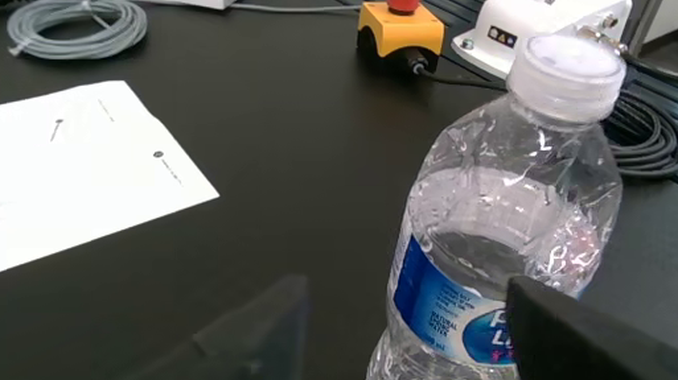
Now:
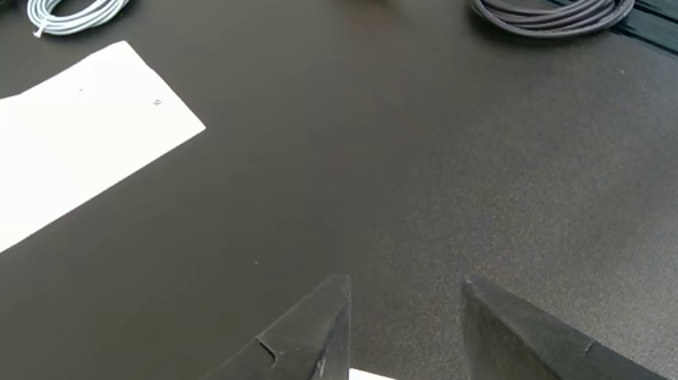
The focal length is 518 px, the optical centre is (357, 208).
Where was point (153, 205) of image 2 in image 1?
[137, 280]
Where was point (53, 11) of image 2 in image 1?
[41, 32]
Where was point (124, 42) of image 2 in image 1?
[123, 83]
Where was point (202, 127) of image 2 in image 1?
[215, 194]
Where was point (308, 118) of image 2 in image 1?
[349, 208]
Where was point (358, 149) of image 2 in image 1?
hidden
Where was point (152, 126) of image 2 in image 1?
[148, 180]
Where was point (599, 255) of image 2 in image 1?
out of view
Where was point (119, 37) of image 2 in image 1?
[118, 76]
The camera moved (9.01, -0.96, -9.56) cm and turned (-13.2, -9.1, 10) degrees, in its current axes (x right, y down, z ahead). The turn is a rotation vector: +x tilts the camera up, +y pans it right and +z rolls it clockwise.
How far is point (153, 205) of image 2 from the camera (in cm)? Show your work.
Match in image 1: (137, 280)
Lens distortion: small
Without the rotation = (137, 280) rotated by (13.2, 9.1, -10) degrees = (235, 188)
Shift in x = 235 − 153 = 82 px
Pixels from centre = 235 − 357 = -122 px
Depth = (focal length × move right − pixels from centre × move ahead) / shift = (518 × 9.01 − (-122) × (-9.56)) / 82 = (4667.18 − 1166.32) / 82 = 3500.86 / 82 = 42.7 cm
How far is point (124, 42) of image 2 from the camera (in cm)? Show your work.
Match in image 1: (123, 83)
Lens distortion: small
Without the rotation = (123, 83) rotated by (13.2, 9.1, -10) degrees = (174, -3)
Shift in x = 174 − 124 = 50 px
Pixels from centre = 174 − 357 = -183 px
Depth = (focal length × move right − pixels from centre × move ahead) / shift = (518 × 9.01 − (-183) × (-9.56)) / 50 = (4667.18 − 1749.48) / 50 = 2917.7 / 50 = 58.4 cm
